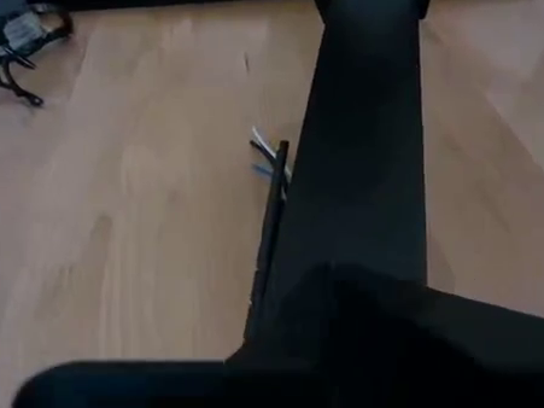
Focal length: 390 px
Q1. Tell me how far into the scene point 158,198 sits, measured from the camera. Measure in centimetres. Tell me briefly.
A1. From the lens, point 158,198 is about 22.8 centimetres away.

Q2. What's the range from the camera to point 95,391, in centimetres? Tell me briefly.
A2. Along the camera's viewing axis, point 95,391 is 3.6 centimetres out.

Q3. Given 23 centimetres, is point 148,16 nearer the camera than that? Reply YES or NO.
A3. NO

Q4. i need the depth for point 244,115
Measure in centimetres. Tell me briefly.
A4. The range from the camera to point 244,115 is 27.5 centimetres.

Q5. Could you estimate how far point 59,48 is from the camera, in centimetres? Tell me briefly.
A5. The distance between the lens and point 59,48 is 33.9 centimetres.

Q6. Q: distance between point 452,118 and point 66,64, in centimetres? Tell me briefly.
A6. Point 452,118 and point 66,64 are 29.9 centimetres apart.

